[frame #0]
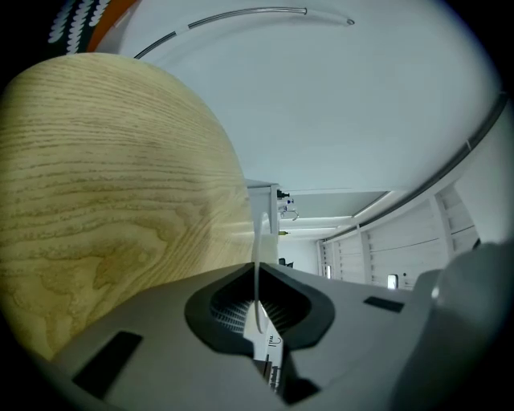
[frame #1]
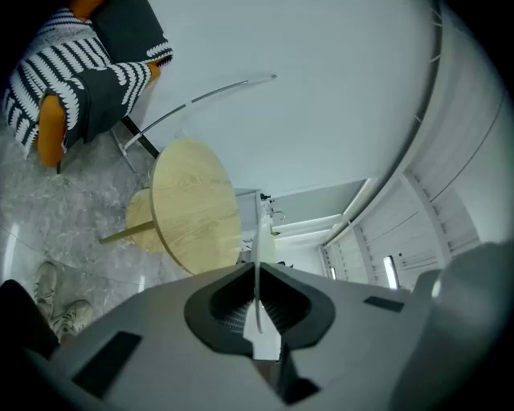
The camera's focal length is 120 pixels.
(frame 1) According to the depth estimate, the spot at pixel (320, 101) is 61.4 centimetres from the camera.
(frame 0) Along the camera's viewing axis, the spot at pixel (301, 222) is 249.5 centimetres out.
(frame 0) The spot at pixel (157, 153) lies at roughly 9.4 centimetres from the camera.
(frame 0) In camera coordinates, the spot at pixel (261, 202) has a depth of 97.8 centimetres.
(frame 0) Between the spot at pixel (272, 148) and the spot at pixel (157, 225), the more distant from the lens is the spot at pixel (272, 148).
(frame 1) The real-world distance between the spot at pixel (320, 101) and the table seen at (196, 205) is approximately 98.2 centimetres.
